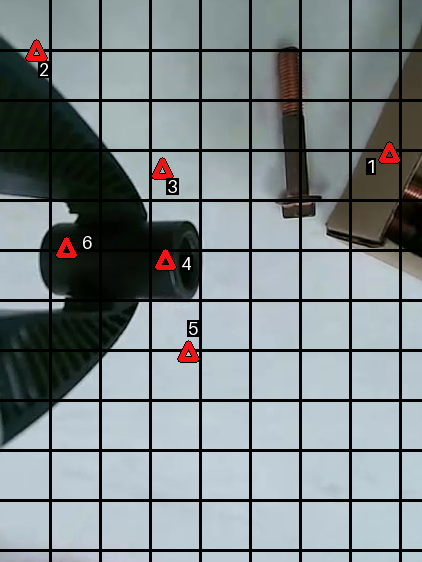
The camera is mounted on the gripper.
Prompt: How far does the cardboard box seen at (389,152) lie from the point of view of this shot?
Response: The distance from the camera to the cardboard box seen at (389,152) is 21.0 centimetres.

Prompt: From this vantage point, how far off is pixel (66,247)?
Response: The depth of pixel (66,247) is 12.9 centimetres.

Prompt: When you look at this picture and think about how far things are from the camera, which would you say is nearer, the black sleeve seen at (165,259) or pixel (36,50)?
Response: Between the black sleeve seen at (165,259) and pixel (36,50), the lens is nearest to the black sleeve seen at (165,259).

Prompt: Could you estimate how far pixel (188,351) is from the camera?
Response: Measured from the camera, pixel (188,351) is 23.9 centimetres away.

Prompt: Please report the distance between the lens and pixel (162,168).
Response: The range from the camera to pixel (162,168) is 22.1 centimetres.

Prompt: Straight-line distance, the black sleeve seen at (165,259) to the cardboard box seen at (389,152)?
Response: From the black sleeve seen at (165,259) to the cardboard box seen at (389,152) it is 13.5 centimetres.

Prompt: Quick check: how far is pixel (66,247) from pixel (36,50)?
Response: Measured point to point, pixel (66,247) and pixel (36,50) are 12.0 centimetres apart.

